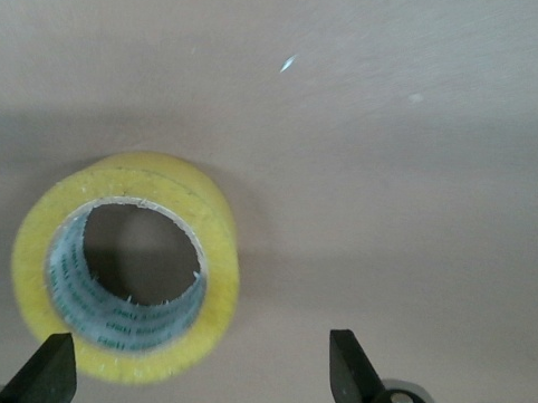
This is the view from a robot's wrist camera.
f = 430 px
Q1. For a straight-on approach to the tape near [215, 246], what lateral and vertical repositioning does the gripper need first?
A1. 0.004 m right, then 0.030 m up.

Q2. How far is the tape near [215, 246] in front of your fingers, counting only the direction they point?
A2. 0.022 m.

